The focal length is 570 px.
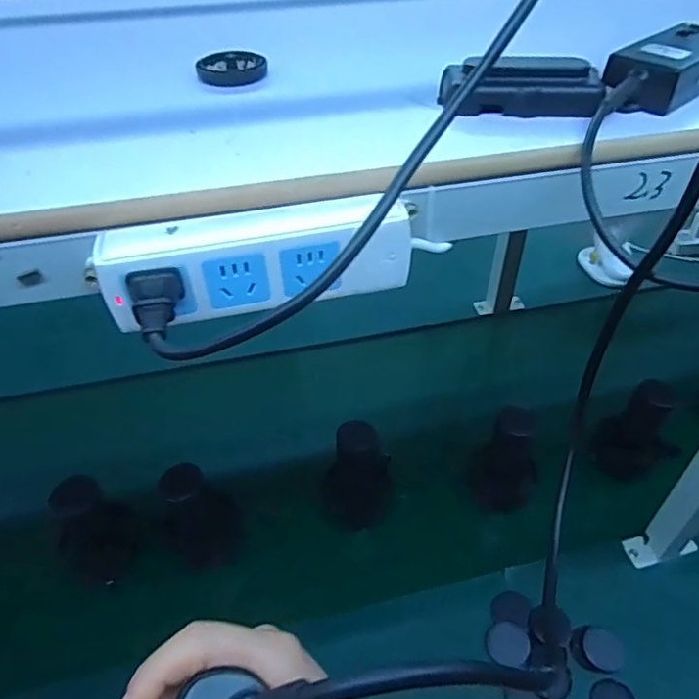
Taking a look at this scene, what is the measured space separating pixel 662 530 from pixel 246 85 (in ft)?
2.342

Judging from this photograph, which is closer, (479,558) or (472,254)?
(479,558)

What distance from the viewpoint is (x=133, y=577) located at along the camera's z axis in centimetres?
75.8

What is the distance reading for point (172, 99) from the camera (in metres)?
0.418

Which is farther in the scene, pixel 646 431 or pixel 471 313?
pixel 471 313

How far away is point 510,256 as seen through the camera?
3.501 ft

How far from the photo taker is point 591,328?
1.225 meters

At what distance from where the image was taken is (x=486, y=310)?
45.01 inches

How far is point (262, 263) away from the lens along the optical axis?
316mm

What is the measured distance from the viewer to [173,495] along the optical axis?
0.697 m

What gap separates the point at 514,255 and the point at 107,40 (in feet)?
2.574

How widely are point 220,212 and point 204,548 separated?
0.609 meters

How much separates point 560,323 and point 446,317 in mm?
273

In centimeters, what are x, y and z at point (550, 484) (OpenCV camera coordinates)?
(29.1, 19.4, 81.8)

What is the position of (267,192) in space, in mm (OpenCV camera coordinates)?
(-46, -90, 325)

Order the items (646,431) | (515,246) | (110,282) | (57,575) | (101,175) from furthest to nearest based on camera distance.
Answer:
(515,246)
(646,431)
(57,575)
(101,175)
(110,282)

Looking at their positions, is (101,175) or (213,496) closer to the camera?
(101,175)

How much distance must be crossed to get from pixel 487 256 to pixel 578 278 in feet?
0.774

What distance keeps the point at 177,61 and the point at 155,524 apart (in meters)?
0.583

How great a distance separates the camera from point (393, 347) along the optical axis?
3.650 ft

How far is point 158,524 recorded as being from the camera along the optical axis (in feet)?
2.563

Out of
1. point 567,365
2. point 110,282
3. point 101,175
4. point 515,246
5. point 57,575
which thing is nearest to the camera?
point 110,282

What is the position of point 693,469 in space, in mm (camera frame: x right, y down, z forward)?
(408, 142, 668)
